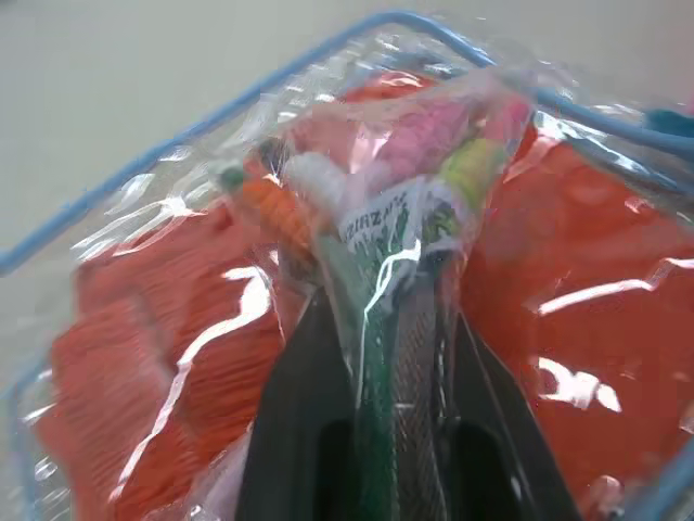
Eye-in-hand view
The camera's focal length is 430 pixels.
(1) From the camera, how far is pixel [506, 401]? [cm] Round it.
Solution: 6 centimetres.
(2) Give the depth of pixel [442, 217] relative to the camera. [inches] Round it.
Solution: 3 inches.
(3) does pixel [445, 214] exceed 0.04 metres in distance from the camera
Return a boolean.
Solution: True
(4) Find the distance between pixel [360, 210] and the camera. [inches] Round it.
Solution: 3 inches.
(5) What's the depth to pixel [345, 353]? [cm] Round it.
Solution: 6 centimetres.
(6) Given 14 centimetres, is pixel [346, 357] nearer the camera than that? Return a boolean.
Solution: True
